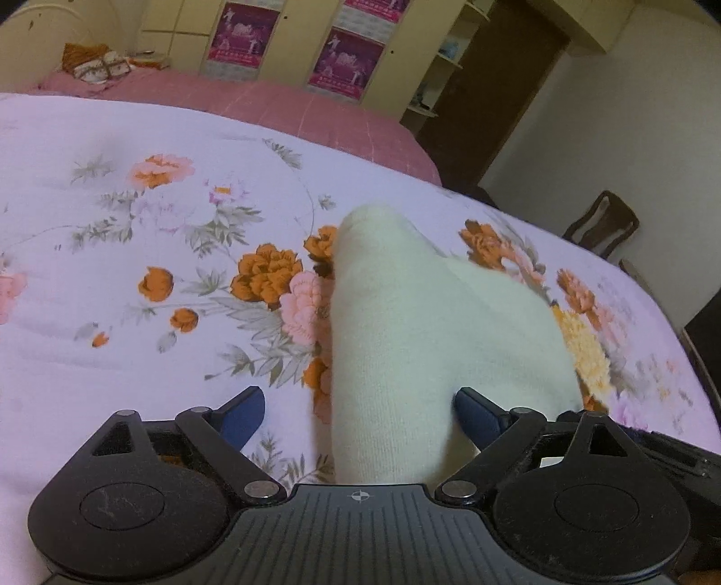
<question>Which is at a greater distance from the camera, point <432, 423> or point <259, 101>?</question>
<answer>Point <259, 101>.</answer>
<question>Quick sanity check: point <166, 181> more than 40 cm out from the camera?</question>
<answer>No.</answer>
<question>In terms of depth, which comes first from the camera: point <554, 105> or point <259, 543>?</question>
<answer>Point <259, 543>.</answer>
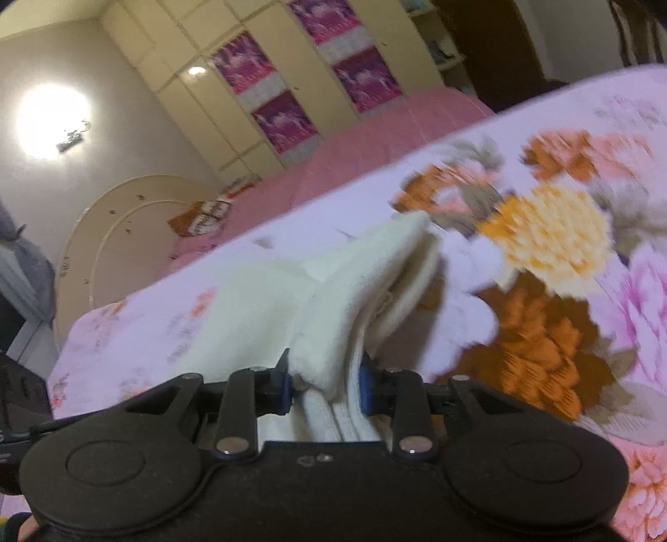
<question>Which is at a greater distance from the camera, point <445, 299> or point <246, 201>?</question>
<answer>Point <246, 201>.</answer>
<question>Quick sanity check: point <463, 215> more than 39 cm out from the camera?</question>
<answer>No.</answer>
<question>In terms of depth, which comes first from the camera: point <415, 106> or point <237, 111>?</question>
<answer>Point <415, 106>.</answer>
